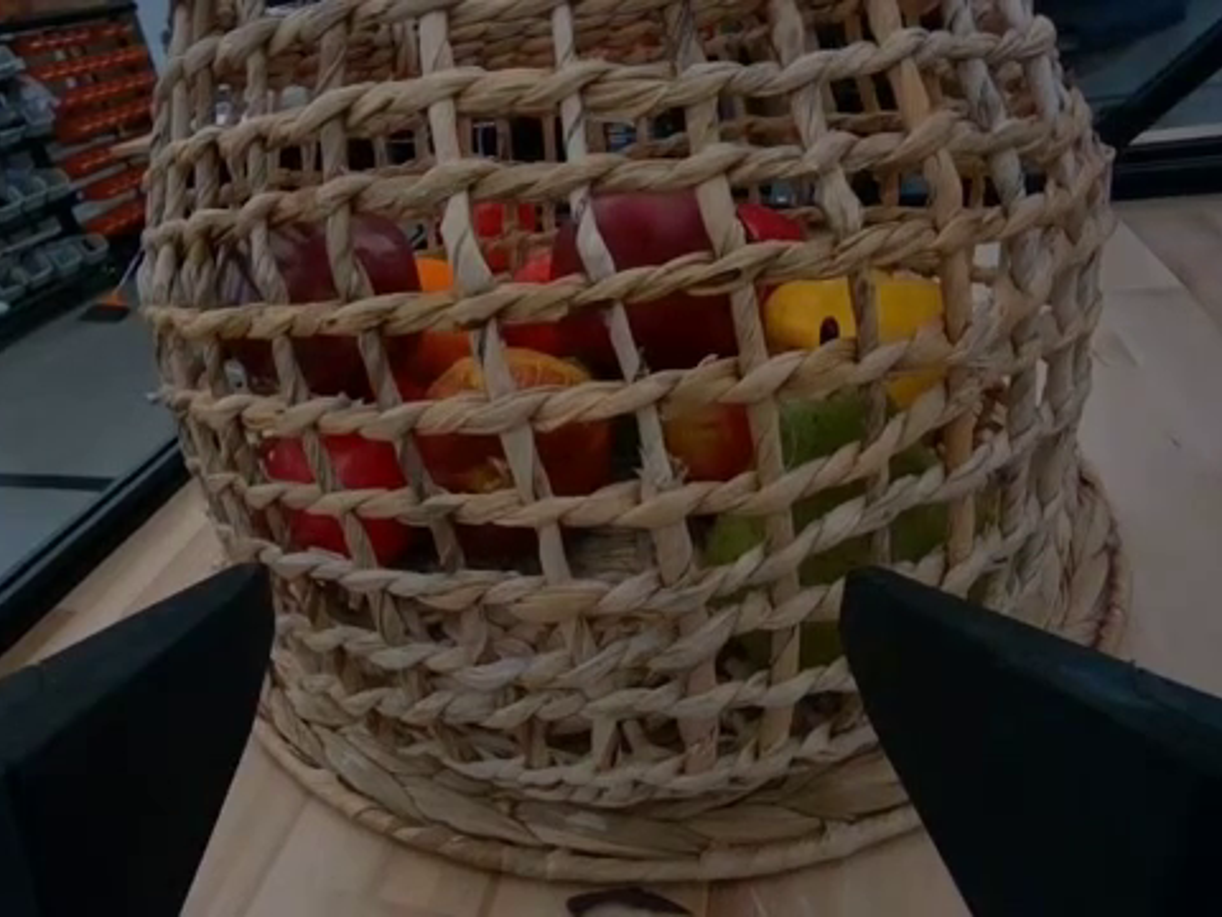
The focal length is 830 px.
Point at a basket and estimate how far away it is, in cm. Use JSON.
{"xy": [558, 543], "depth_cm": 18.6}
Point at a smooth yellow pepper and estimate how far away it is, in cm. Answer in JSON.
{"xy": [826, 296], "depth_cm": 18.4}
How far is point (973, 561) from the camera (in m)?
0.20
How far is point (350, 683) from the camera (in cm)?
23.8
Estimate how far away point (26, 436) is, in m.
3.11
